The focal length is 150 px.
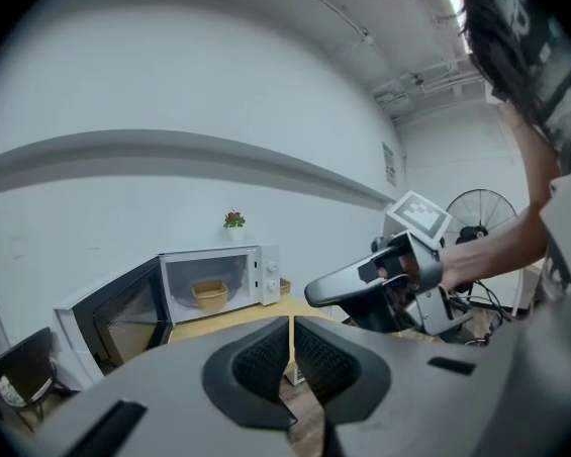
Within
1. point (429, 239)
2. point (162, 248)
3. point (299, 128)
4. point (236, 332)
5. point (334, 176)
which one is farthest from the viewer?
point (334, 176)

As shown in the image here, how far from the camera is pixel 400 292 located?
0.439 feet

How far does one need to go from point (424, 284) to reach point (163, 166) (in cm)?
99.1

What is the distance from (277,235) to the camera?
992mm

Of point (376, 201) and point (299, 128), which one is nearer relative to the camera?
point (299, 128)

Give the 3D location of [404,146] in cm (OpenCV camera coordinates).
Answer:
(213.4, -152.6, 216.4)

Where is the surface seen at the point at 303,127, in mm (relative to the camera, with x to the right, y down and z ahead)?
(120, -686, 937)

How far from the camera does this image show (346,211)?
1.411m

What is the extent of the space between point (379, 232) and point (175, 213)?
7.059 ft

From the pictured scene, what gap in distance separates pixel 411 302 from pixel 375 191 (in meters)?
1.698

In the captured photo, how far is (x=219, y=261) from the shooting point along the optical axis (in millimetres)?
686

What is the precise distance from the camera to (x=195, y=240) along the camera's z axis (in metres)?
0.720

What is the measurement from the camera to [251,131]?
0.733 meters

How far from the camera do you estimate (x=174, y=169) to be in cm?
66.6

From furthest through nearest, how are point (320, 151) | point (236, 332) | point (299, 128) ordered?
point (320, 151), point (299, 128), point (236, 332)

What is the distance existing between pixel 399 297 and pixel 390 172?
7.654 ft

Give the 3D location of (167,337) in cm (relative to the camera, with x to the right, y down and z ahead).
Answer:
(-34.2, 30.5, 31.1)

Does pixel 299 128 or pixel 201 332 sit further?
pixel 299 128

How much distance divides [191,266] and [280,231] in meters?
0.571

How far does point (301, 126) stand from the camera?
0.927 meters

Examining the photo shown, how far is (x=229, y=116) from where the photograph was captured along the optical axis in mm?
669

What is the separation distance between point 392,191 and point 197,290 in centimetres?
233.1

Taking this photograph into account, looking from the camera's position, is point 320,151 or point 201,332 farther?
point 320,151
